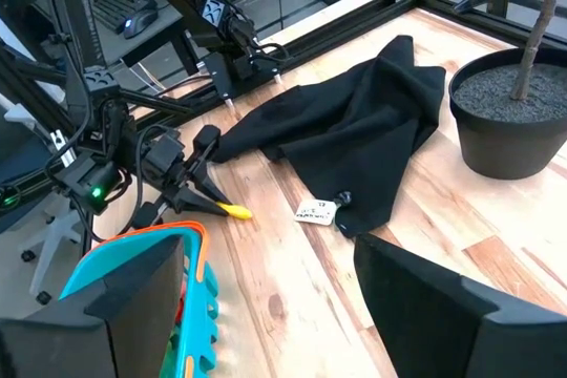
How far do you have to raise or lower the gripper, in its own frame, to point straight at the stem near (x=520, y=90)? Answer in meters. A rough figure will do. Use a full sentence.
The TCP, moving up or down in gripper coordinates to center on the stem near (x=520, y=90), needs to go 0.03 meters up.
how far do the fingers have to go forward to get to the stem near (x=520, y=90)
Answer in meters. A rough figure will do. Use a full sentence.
Counting only the direction the gripper points, the stem near (x=520, y=90) is ahead of the jaw tips by 0.25 meters.
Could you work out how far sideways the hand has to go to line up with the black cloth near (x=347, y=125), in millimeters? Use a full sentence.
The horizontal offset in the image from the tool tip to the black cloth near (x=347, y=125) is 140 millimeters to the right.
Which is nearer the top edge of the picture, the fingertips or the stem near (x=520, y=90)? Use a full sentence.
The stem near (x=520, y=90) is closer to the top edge than the fingertips.
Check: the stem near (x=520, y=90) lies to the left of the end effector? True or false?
false
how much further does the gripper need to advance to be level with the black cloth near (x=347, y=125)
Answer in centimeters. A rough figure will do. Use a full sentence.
Looking down the gripper's axis, the fingertips are behind the black cloth near (x=347, y=125) by 39 centimeters.
